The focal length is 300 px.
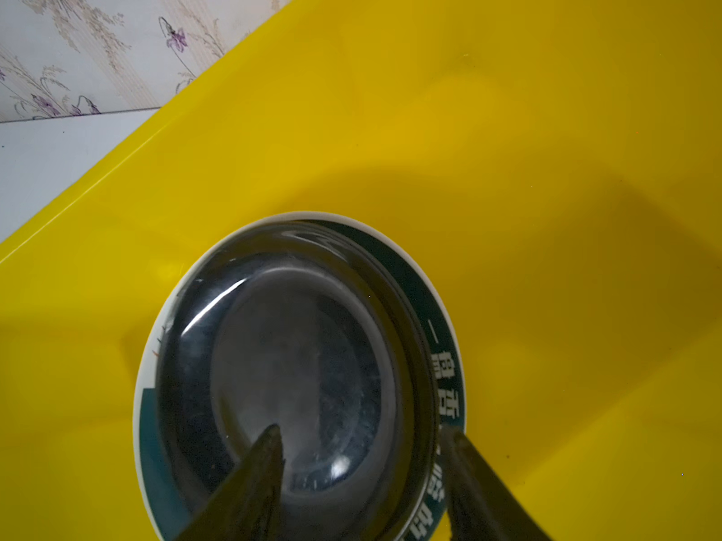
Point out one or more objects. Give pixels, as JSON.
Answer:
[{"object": "bright yellow rectangular plastic bin", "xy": [528, 140]}, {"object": "glossy black round plate", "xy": [293, 365]}]

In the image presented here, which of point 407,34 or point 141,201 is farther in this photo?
point 407,34

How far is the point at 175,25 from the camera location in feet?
0.833

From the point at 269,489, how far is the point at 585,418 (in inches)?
6.22

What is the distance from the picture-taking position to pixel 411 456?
0.438 feet

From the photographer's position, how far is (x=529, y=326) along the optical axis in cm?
17.2

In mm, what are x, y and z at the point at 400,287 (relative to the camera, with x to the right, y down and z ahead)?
(20, 8, 153)

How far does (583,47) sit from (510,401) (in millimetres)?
177

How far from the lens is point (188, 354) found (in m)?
0.170

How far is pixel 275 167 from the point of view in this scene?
19.3cm

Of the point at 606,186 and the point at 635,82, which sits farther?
the point at 606,186

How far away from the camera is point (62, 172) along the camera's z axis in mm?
306

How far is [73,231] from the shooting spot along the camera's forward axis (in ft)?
0.499

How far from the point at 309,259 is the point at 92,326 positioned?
0.162 m

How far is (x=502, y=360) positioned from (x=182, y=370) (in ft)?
0.585

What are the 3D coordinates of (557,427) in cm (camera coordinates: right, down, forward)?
(10.0, 7.5, 15.6)

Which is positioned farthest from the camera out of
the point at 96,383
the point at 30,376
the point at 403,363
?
the point at 96,383

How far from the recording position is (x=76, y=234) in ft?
0.504
